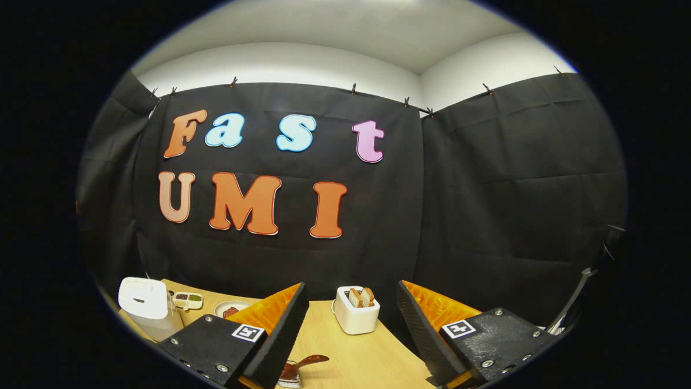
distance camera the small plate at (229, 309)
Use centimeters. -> Maybe 55.2 centimeters.
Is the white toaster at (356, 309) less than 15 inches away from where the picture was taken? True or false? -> false
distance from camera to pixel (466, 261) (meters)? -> 0.699 meters, roughly.
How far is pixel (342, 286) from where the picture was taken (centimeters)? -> Its depth is about 88.9 centimeters.
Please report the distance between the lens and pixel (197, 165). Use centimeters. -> I'd estimate 75.7 centimeters.
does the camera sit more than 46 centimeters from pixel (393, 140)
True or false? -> true
